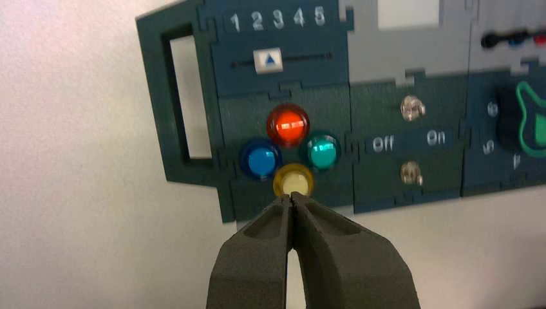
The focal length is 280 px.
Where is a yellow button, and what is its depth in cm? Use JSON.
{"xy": [292, 180], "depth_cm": 21.5}
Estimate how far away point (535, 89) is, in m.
0.230
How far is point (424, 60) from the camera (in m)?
0.214
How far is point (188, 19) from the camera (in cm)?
19.1
